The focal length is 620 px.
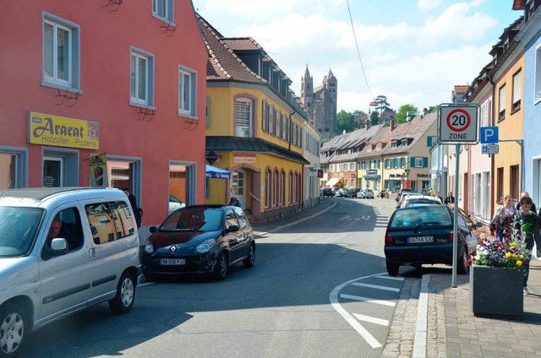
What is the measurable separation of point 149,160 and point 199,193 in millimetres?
3978

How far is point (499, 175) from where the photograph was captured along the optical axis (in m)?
24.3

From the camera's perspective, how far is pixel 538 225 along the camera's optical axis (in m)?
11.1

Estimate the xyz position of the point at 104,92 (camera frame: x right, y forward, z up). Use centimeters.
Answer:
(-441, 1644, 230)

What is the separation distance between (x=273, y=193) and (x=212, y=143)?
7301 mm

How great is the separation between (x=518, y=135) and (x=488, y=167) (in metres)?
7.38

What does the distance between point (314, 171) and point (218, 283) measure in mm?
43550

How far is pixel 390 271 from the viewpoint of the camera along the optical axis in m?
13.4

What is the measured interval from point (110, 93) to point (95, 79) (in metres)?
0.75

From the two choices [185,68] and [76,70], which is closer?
[76,70]

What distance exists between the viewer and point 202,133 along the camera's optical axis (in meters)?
22.8

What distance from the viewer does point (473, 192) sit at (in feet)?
105

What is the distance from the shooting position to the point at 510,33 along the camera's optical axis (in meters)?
22.3

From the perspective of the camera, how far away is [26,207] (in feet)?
23.5

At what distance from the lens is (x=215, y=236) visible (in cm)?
1249

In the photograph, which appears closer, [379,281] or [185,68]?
[379,281]

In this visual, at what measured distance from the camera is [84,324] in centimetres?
812

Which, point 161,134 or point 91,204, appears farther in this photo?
point 161,134

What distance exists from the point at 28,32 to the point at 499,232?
10639mm

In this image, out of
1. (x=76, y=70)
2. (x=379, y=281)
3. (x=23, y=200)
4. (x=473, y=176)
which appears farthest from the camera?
(x=473, y=176)

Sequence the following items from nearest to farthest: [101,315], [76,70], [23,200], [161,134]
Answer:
[23,200]
[101,315]
[76,70]
[161,134]

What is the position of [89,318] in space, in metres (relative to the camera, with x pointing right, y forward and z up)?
(-2.50, 8.54, -1.93)

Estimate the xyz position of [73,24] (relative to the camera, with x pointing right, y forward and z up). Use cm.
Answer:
(-477, 1502, 377)
